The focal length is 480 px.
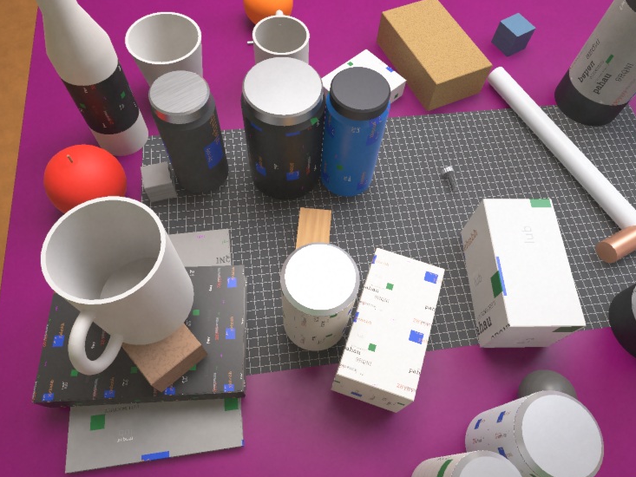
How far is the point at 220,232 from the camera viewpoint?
0.532m

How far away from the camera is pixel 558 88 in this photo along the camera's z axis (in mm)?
652

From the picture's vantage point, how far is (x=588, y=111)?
2.036 ft

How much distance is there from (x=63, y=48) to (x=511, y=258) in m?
0.465

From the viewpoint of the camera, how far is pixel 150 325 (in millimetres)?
371

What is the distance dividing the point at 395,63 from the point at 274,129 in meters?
0.297

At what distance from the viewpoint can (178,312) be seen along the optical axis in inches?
15.47

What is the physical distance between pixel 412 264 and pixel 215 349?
0.654ft

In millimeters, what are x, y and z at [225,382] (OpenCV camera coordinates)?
(-83, 129, 427)

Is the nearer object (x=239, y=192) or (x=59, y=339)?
(x=59, y=339)

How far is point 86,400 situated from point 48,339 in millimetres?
69

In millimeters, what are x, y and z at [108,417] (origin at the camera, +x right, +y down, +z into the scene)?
(-193, 165, 440)

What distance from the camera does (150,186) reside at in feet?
1.742

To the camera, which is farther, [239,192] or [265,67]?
[239,192]

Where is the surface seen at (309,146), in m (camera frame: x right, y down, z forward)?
(-0.009, -0.093, 0.485)

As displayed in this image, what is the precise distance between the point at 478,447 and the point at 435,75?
43.1 cm

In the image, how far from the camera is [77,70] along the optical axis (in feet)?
1.525

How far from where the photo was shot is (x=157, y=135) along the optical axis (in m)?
0.600

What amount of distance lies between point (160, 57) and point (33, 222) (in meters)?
0.252

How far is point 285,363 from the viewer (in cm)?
47.8
